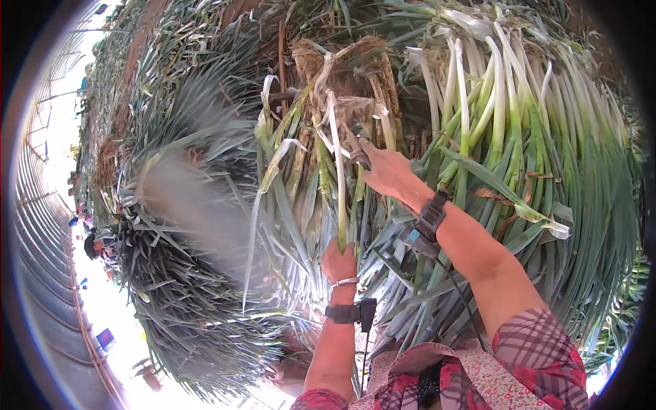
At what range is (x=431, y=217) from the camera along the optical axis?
284 millimetres

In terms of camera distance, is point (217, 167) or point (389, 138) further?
point (217, 167)

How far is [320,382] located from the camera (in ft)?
0.878

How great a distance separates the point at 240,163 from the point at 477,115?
83.4 cm

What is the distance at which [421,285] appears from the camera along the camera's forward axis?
401 mm

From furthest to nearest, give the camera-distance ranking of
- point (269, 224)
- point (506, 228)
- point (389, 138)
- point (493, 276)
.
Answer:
1. point (269, 224)
2. point (389, 138)
3. point (506, 228)
4. point (493, 276)

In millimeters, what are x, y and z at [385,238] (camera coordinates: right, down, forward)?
(127, 69, 525)

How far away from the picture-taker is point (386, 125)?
0.508 m

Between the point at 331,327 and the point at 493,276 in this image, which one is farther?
the point at 331,327

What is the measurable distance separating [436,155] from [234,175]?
2.503 feet

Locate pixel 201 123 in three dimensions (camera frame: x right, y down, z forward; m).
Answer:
(-0.554, -0.363, 0.684)

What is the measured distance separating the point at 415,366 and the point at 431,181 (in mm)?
366

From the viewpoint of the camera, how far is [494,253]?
0.729 feet

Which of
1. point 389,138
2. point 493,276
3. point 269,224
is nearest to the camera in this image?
point 493,276

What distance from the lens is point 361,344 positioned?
46.32 inches

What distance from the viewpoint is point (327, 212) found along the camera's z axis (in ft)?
1.946

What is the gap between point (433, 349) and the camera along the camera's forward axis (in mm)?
258

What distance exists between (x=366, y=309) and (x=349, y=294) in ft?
0.144

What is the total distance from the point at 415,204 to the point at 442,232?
0.061 meters

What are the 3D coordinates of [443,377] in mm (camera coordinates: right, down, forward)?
(149, 230, 192)

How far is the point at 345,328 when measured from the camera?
0.344 m

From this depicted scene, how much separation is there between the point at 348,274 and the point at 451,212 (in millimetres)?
224
